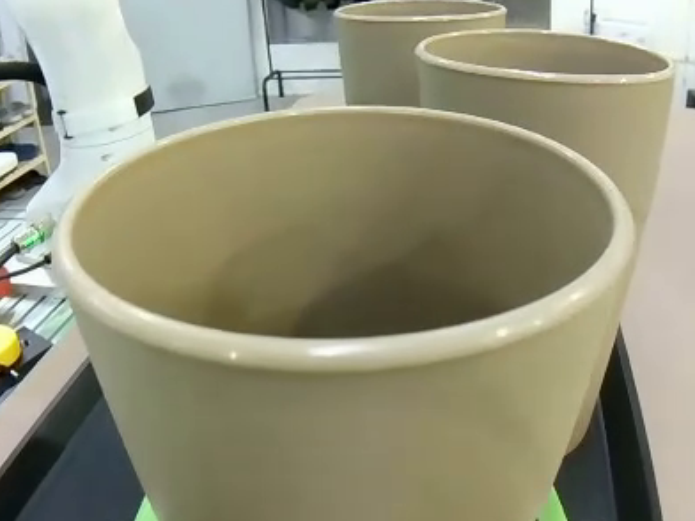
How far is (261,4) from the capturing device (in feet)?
12.717

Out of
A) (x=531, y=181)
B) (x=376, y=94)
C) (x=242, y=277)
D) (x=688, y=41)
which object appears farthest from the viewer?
(x=688, y=41)

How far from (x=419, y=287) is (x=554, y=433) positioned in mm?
57

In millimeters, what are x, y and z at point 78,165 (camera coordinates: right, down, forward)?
(-294, -107, 657)

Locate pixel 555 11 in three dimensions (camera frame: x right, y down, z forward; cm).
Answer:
(125.1, -150.9, 353.5)

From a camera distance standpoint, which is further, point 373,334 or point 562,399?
point 373,334

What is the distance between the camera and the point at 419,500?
0.070m

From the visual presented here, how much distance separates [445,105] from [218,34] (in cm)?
416.0

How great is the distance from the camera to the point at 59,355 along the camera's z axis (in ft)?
1.081

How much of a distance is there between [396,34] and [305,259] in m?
0.177

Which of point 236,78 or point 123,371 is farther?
point 236,78

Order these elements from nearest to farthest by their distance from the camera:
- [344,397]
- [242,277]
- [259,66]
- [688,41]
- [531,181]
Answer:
[344,397]
[531,181]
[242,277]
[688,41]
[259,66]

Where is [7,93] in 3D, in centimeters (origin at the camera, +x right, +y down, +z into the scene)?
(-181.9, -92.6, 304.9)

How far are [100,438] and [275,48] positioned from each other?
405.7 centimetres

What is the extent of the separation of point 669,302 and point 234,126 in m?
0.320

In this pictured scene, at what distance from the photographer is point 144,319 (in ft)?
0.208

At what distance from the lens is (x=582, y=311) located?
6.7 cm

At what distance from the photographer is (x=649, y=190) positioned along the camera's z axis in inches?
7.37

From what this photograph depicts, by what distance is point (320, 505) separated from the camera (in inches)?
2.74

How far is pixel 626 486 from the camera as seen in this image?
0.224 m

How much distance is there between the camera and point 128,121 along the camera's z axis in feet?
2.147

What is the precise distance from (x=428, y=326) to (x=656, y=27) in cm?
406.5

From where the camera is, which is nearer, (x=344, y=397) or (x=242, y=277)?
(x=344, y=397)
